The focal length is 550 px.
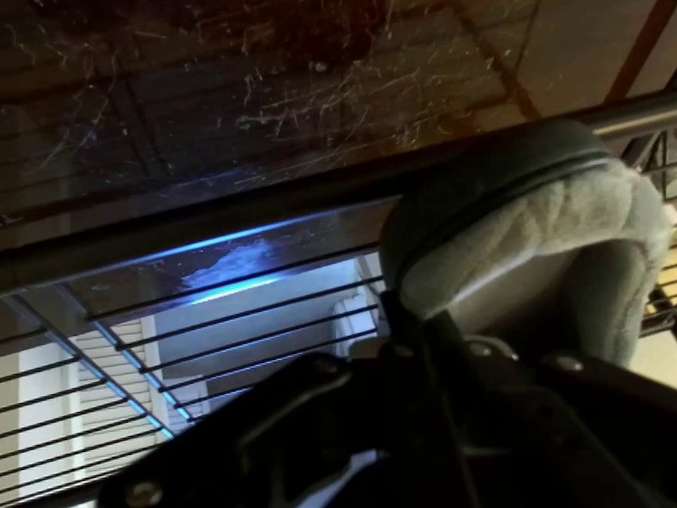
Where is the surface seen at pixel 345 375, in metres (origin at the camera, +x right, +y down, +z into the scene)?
(0.001, 0.026, 0.118)

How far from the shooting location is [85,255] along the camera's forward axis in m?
0.176

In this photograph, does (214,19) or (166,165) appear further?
(166,165)

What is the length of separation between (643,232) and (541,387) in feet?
0.232

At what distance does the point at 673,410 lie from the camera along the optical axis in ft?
0.347

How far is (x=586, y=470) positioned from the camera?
0.082 m

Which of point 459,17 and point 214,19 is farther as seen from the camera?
point 459,17

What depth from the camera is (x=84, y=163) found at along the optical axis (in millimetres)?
331

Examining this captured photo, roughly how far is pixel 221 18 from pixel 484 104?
0.662 feet

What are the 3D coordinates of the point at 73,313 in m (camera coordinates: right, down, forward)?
(-0.104, 0.023, 0.210)

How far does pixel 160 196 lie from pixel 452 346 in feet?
0.962

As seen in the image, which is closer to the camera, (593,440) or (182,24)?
(593,440)

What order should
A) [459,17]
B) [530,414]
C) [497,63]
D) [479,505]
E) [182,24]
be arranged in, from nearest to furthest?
[479,505], [530,414], [182,24], [459,17], [497,63]

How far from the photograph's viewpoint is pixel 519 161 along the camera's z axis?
0.474 feet

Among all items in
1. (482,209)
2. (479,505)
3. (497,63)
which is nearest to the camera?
(479,505)

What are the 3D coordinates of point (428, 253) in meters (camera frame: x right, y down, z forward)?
(0.024, 0.000, 0.147)

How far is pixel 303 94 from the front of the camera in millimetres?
338

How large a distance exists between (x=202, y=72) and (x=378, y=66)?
0.107 metres

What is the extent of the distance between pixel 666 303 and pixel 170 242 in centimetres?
41.4

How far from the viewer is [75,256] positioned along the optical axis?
0.175 m

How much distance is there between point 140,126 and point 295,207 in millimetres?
177

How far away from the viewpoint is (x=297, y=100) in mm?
340

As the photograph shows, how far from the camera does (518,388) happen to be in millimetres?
106
